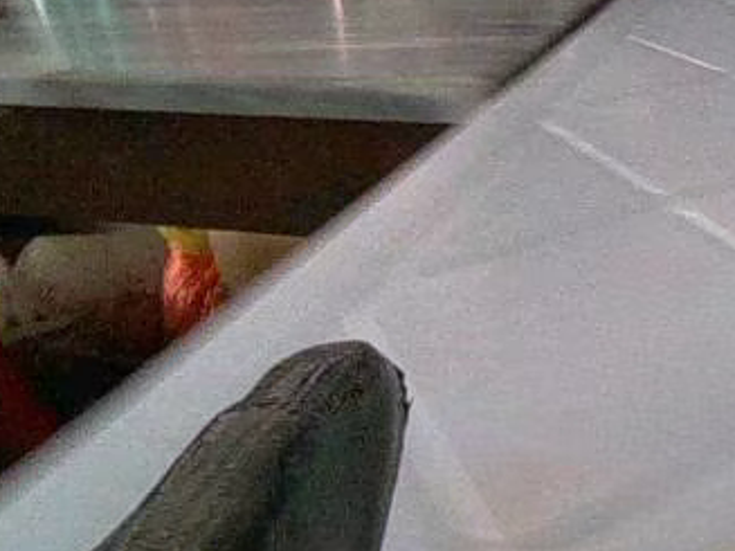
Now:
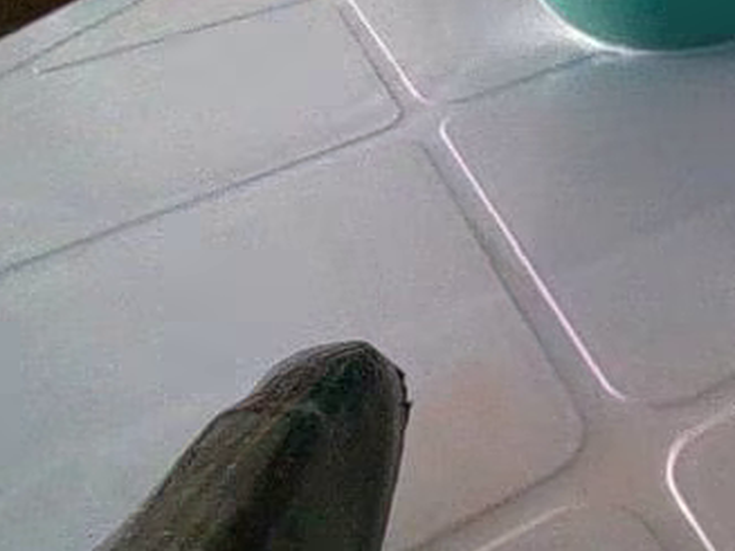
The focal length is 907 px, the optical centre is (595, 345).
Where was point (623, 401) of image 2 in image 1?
out of view
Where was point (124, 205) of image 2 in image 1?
[698, 454]
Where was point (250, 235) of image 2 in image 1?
out of view
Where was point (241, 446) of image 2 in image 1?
on the gripper
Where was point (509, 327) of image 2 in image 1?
out of view
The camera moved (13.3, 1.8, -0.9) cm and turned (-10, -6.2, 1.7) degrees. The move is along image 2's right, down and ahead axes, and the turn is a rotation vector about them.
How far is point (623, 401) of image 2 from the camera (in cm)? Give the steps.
Match in image 1: out of view, so can't triangulate
Depth ~ 12.6 cm
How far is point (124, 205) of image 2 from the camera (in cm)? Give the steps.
Match in image 1: (698, 454)
Lens distortion: small
With the camera's turn undone = (698, 454) rotated by (10, 6.2, -1.7) degrees = (799, 291)
Disparity in x = 799 - 124 = 675 px
Pixels from centre = 799 - 595 = 204 px
Depth = (focal length * move right - pixels from centre * move ahead) / disparity = (907 * 13.3 - 204 * (-0.9)) / 675 = (12063.1 - (-183.6)) / 675 = 12246.7 / 675 = 18.1 cm
